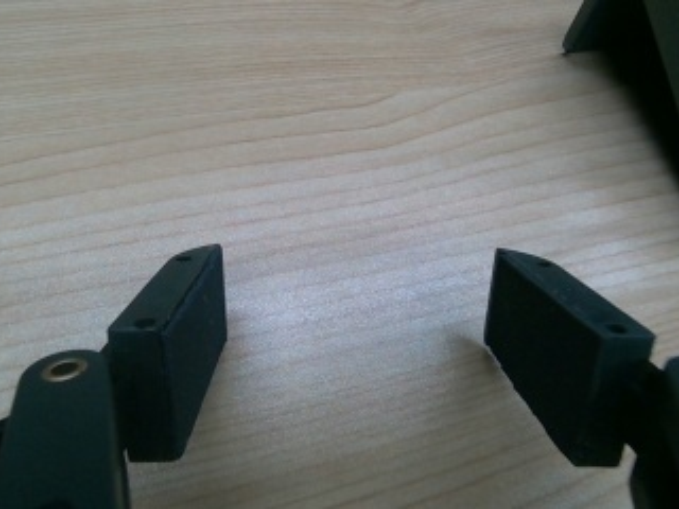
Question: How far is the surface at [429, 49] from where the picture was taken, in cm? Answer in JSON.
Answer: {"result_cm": 16.9}

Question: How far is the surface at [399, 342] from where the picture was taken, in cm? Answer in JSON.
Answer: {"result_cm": 11.4}

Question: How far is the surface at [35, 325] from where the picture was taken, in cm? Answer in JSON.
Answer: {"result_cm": 10.6}

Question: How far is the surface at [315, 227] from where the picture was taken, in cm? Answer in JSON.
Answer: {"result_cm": 12.8}

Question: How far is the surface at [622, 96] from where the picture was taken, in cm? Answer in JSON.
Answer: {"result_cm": 16.4}

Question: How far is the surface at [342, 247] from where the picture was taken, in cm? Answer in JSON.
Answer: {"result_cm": 12.5}

